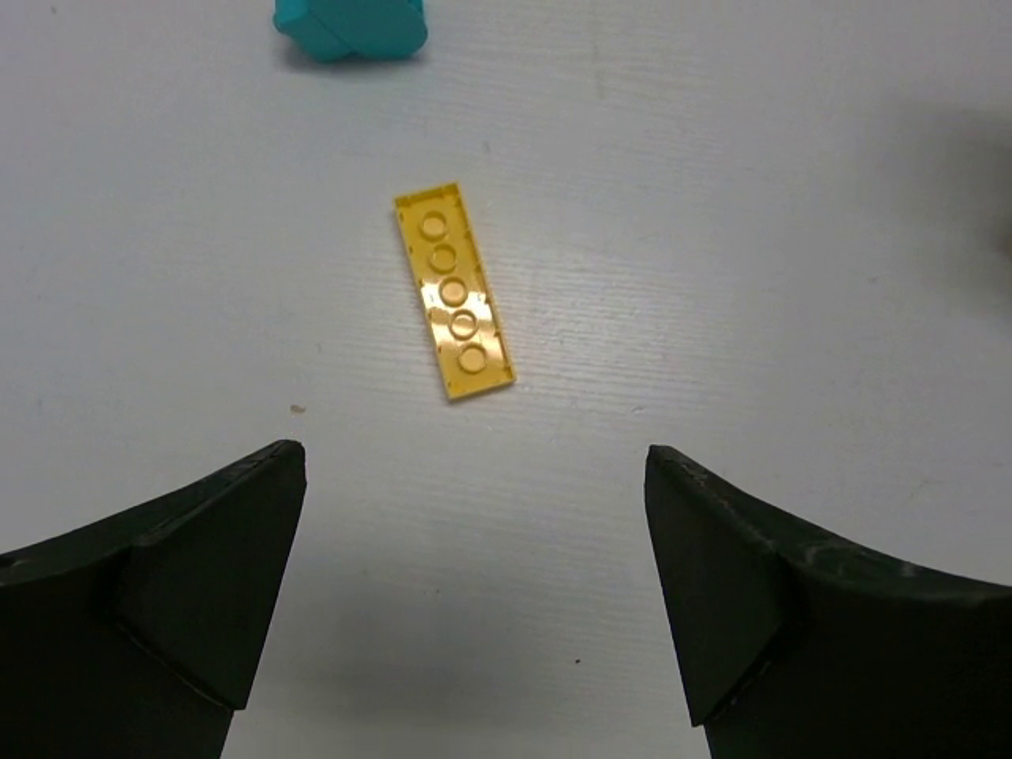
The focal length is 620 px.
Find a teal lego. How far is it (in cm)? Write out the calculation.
Position in the image: (332, 30)
Opposite edges: (279, 30), (426, 30)
Span in the image = 426 - 279 = 147 px
Real span ≈ 6.5 cm
Distance = focal length × real span / span in the image = 620 × 6.5 / 147 = 27.4 cm
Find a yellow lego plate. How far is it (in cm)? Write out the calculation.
Position in the image: (459, 304)
Opposite edges: (426, 191), (482, 390)
Span in the image = √((482 - 426)² + (390 - 191)²) = 207 px
Real span ≈ 9.5 cm
Distance = focal length × real span / span in the image = 620 × 9.5 / 207 = 28.5 cm
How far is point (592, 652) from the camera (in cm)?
28.0
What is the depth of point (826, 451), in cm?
29.4
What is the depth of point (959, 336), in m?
0.303
